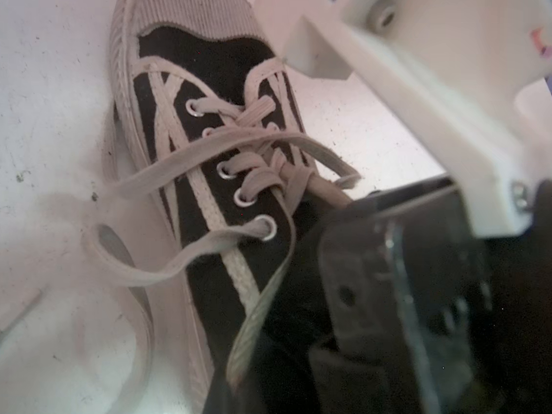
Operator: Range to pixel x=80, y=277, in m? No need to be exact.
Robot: 0.13
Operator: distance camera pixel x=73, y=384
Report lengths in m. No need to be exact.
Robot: 0.12
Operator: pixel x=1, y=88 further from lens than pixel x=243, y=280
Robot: Yes
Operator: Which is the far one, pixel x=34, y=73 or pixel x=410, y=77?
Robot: pixel x=34, y=73
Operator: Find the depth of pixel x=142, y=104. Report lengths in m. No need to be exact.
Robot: 0.13
